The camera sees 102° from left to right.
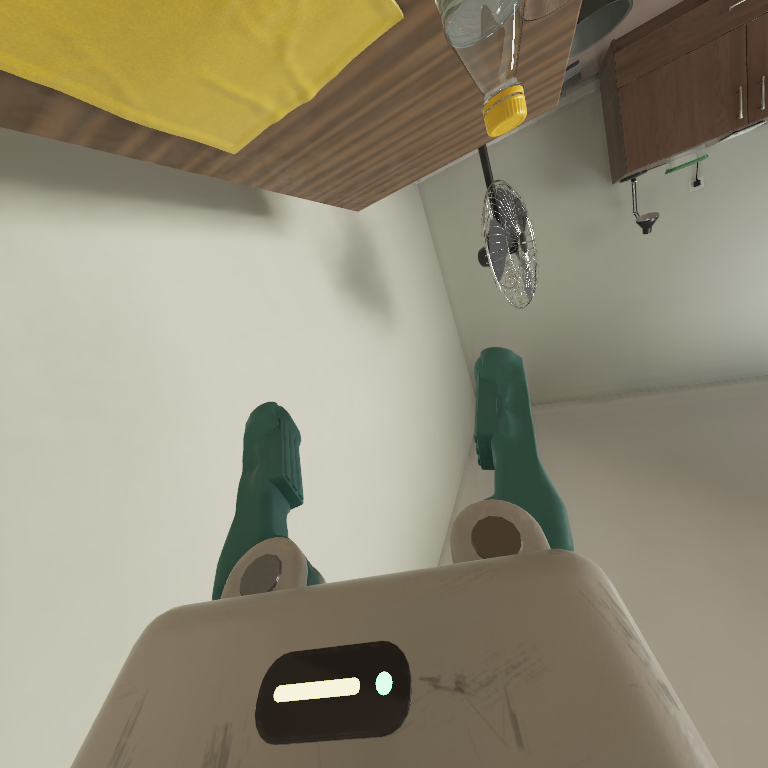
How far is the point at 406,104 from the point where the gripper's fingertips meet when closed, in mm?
683

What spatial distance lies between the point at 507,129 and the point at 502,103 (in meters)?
0.03

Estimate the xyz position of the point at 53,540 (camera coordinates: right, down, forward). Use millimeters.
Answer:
(-590, 279, 547)

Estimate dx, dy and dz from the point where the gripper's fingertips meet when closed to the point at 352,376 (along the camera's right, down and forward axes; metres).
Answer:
(-0.150, -0.041, 1.349)

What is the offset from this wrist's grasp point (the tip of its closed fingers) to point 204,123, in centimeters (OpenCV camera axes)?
(-25.4, -37.6, 31.4)

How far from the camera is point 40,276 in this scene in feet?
1.95

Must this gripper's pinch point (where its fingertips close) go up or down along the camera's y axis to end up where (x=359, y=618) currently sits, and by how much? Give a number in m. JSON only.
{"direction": "down", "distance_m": 0.027}

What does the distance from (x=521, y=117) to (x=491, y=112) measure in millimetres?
25

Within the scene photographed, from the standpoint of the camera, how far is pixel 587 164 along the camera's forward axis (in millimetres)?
2567

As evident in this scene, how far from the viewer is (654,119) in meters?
2.03

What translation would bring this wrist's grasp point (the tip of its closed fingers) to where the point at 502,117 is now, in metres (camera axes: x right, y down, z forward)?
(0.095, -0.216, 0.120)

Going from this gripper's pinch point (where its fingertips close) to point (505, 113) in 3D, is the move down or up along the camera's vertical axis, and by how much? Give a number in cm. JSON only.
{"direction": "up", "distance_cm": 21.8}

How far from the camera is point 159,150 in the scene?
1.521 ft

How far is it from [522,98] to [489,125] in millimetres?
27

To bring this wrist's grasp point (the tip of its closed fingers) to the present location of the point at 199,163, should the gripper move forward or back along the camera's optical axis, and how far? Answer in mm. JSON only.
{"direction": "forward", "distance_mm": 403}

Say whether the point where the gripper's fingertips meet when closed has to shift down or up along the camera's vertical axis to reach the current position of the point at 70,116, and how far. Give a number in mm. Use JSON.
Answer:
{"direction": "up", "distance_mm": 320}

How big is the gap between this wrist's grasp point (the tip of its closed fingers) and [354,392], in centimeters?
134.7

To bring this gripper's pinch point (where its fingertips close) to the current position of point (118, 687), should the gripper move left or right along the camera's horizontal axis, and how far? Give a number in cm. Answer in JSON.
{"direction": "left", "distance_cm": 3.6}

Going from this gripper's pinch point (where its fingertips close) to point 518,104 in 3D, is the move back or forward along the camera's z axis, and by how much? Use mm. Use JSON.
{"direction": "forward", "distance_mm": 116}

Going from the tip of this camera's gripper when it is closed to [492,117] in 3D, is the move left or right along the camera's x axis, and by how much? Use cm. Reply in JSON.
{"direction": "right", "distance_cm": 8.9}
